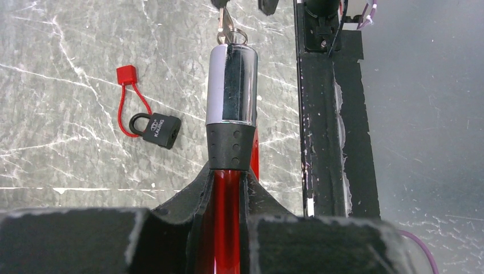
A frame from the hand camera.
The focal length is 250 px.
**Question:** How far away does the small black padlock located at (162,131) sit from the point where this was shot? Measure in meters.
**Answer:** 0.420 m.

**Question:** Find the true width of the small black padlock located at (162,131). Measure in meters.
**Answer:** 0.052 m.

